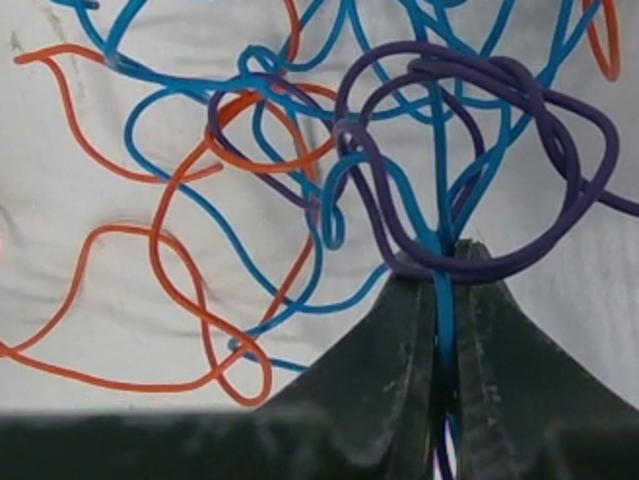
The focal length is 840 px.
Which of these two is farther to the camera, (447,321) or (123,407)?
(123,407)

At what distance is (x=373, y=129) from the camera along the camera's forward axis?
0.20 metres

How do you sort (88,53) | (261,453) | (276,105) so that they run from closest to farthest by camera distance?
(261,453) < (276,105) < (88,53)

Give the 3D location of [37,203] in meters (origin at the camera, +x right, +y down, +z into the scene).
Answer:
(-0.083, -0.012, 0.263)

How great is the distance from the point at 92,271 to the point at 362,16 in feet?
0.39

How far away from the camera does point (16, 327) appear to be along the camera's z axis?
0.936ft

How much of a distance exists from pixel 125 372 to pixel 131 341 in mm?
11

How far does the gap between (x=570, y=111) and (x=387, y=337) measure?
102 millimetres

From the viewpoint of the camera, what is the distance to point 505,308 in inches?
4.22

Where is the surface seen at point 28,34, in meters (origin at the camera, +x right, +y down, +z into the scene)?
(-0.081, -0.058, 0.243)

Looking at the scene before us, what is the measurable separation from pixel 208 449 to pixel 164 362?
0.765 ft

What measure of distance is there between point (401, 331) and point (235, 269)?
14.1cm

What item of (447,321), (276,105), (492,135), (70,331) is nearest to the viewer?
(447,321)

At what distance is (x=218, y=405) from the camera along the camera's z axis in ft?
0.85

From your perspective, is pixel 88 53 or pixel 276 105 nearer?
pixel 276 105

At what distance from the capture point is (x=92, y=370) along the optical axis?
10.88 inches

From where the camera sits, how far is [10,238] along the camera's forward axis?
27.3 cm

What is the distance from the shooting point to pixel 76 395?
11.14 inches

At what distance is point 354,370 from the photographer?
0.297ft

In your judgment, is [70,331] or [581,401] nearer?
[581,401]

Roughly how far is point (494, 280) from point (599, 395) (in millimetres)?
42

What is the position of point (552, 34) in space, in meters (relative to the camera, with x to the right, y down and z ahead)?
(0.050, -0.045, 0.176)

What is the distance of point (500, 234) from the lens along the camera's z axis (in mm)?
199
